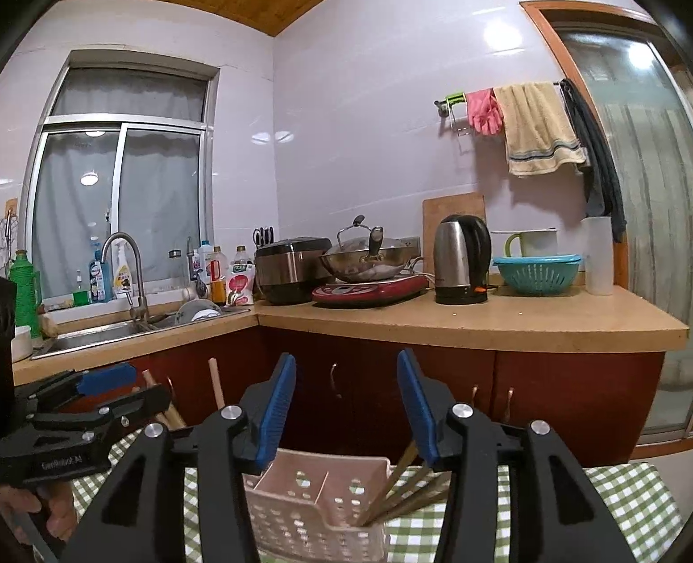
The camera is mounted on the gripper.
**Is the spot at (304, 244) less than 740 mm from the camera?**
no

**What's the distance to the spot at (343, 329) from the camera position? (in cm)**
64.2 cm

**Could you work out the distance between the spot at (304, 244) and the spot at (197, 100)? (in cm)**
146.1 cm

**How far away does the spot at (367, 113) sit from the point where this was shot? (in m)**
1.178 m

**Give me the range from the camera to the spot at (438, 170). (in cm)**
101.4 cm

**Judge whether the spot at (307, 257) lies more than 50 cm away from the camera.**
yes

